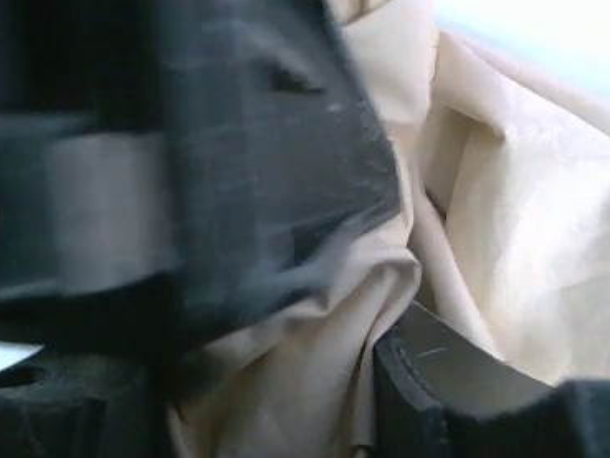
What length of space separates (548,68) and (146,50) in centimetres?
16.3

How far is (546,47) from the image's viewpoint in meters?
0.191

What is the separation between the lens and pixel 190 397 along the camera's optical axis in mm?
93

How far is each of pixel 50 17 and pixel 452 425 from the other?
0.047 metres

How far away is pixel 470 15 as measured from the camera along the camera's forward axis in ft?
0.605

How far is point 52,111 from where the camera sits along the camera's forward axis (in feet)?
0.171

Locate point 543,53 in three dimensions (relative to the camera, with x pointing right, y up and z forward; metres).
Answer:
(0.069, 0.051, 0.191)

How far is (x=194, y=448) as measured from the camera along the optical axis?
9.4 centimetres

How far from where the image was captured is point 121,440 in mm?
70

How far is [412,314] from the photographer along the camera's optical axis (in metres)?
0.102

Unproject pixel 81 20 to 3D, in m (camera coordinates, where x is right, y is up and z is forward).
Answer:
(-0.019, 0.018, 0.054)

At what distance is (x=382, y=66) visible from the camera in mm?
114

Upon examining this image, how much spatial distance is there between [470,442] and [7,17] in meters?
0.047

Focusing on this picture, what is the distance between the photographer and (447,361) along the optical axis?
0.084 metres

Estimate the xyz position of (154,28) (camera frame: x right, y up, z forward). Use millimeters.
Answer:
(-13, 18, 56)
